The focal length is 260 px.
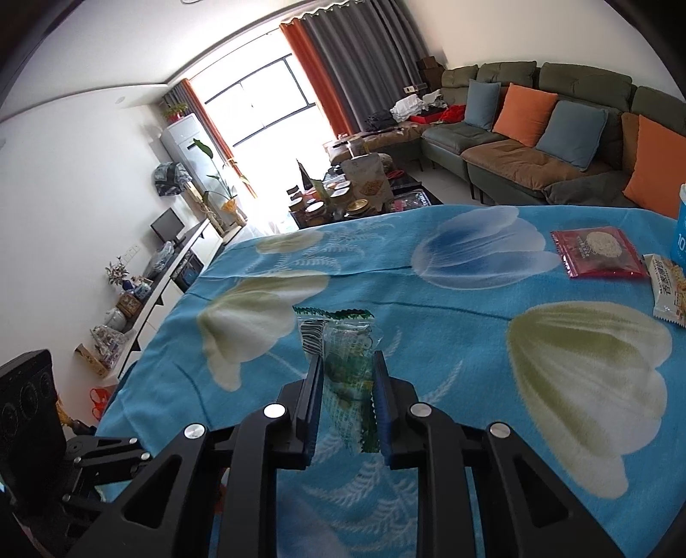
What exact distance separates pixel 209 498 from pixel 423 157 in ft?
7.93

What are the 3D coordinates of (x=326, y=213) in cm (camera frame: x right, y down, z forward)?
(-7.4, -33.3, 100.2)

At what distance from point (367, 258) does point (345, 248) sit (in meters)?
0.04

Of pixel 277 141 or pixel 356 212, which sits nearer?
pixel 356 212

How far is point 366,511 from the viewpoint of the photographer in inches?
3.79

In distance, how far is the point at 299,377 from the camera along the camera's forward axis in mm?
171

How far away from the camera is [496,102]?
3.895ft

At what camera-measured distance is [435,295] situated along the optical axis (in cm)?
17.4

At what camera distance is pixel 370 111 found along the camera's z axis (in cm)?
270.4

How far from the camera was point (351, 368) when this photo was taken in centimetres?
11.8

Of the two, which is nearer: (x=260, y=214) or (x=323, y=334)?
(x=323, y=334)

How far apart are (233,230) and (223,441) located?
3271 millimetres

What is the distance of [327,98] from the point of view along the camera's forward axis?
8.507 ft

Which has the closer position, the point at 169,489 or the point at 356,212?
the point at 169,489

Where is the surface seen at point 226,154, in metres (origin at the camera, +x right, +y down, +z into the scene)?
(-1.574, -1.888, 2.858)

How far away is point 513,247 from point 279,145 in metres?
4.09

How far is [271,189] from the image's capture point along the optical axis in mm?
3506

